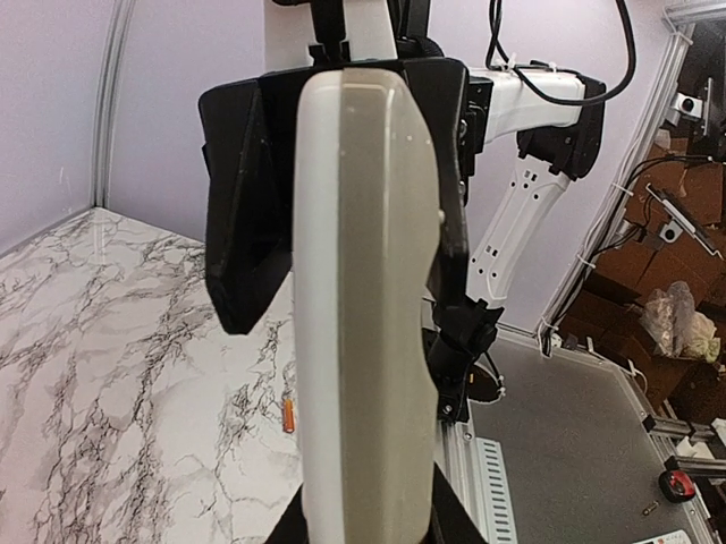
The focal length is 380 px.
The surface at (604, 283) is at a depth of 189.4 cm.
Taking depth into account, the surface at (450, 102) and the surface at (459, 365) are 46.2 cm apart.
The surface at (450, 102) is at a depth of 9.5 cm.
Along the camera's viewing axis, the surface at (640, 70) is 49.9 cm out.
